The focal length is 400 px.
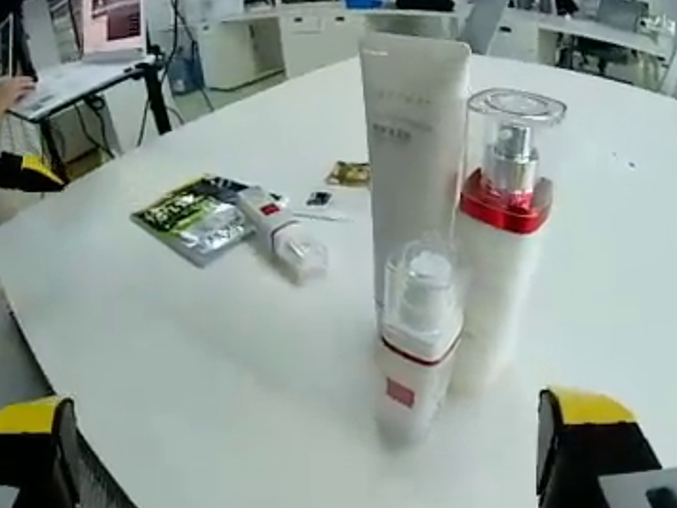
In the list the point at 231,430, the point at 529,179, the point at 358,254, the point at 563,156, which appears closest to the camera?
the point at 529,179

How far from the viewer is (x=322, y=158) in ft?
1.638

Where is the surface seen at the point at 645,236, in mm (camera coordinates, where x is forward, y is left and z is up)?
(321, -313, 10)

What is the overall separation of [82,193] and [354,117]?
43.6 centimetres

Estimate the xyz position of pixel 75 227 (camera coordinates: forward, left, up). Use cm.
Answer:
(42.1, 32.4, 2.8)

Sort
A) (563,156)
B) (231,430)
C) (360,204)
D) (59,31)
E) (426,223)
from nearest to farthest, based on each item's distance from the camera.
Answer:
(426,223) → (231,430) → (360,204) → (563,156) → (59,31)

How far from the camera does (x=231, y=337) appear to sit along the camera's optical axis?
27.8 centimetres

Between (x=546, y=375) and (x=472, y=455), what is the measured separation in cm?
7.5

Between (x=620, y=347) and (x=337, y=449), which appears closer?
(x=337, y=449)

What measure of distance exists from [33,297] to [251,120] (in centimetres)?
46.1

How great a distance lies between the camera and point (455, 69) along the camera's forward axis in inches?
5.67

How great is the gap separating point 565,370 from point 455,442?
92 millimetres

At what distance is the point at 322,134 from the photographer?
56.8 centimetres

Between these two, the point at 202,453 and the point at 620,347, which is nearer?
the point at 202,453

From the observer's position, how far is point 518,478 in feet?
0.586

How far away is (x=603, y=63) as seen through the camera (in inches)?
97.94

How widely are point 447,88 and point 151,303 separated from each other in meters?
0.280

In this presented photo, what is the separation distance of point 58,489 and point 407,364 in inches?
5.28

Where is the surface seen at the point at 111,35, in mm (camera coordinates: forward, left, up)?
(648, 467, 451)

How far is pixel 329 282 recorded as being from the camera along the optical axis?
0.319 metres

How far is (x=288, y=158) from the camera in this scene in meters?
0.508

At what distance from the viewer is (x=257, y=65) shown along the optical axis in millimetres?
3628

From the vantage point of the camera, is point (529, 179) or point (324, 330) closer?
point (529, 179)
